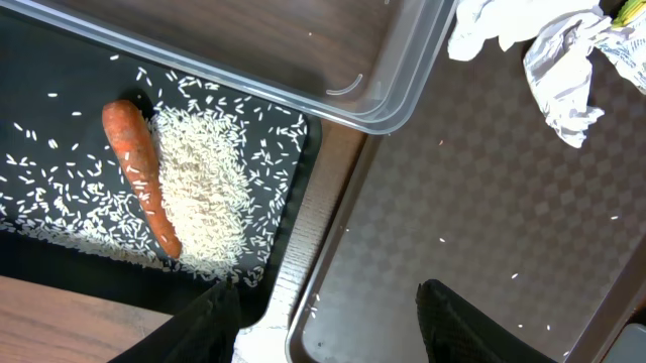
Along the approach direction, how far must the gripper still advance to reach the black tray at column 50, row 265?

13 centimeters

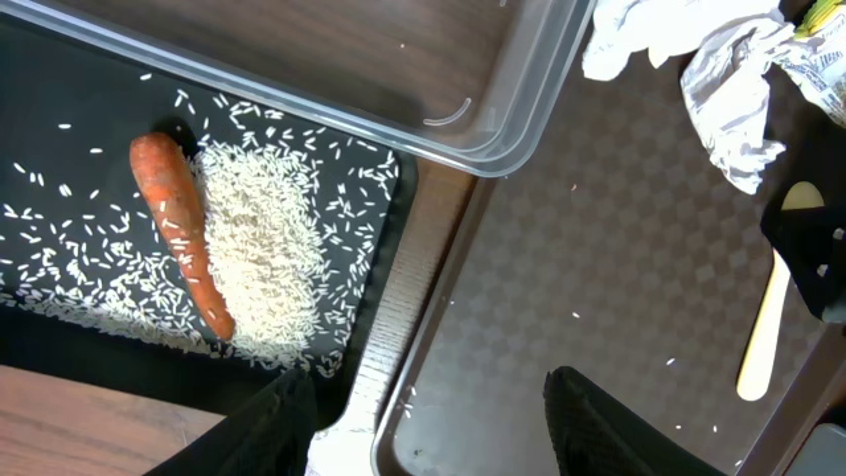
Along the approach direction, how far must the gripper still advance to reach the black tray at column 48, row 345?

13 centimeters

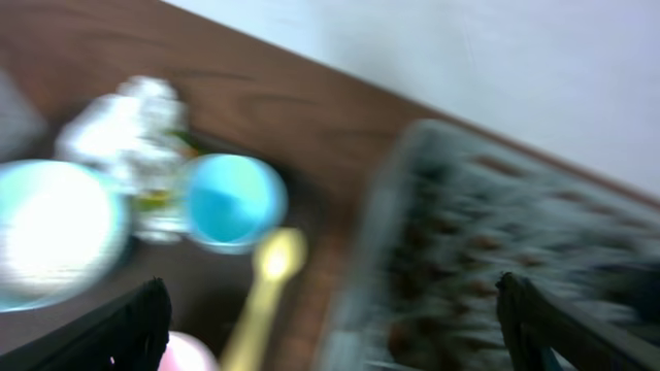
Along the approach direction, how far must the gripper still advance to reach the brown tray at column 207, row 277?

18 centimeters

